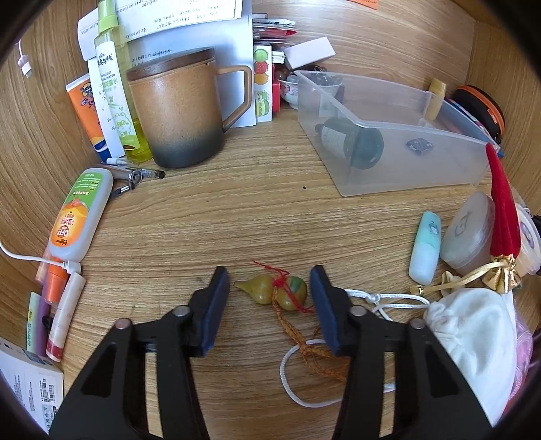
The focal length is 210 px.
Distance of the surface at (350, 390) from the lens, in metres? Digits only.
0.040
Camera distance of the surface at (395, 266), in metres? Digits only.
0.132
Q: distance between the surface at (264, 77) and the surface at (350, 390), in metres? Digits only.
0.285
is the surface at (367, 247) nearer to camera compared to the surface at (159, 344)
No
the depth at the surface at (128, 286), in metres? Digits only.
0.121
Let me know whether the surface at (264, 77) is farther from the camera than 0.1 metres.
Yes
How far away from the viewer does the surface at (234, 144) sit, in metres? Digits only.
0.230
